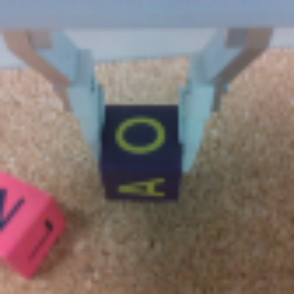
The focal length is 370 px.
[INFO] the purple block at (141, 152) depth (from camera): 18.2 cm
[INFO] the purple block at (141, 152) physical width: 3.8 cm
